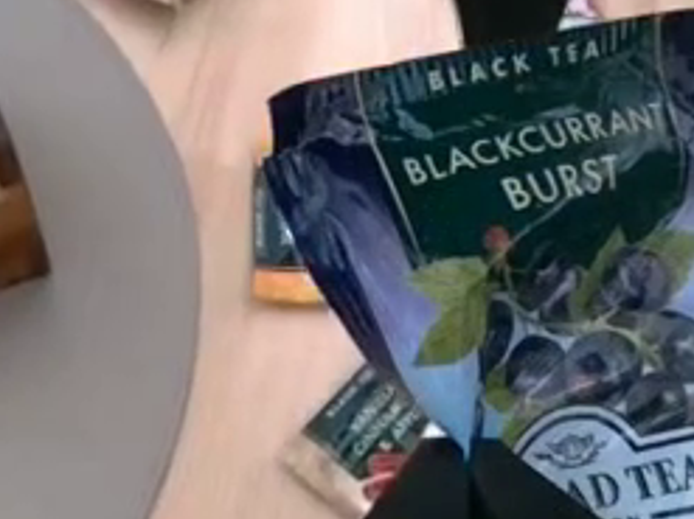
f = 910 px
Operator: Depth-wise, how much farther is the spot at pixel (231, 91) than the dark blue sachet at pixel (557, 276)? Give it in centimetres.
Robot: 24.5 cm
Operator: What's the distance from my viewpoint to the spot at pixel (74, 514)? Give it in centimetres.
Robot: 26.6 cm
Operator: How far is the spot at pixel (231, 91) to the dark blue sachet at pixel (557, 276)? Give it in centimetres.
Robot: 26.2 cm
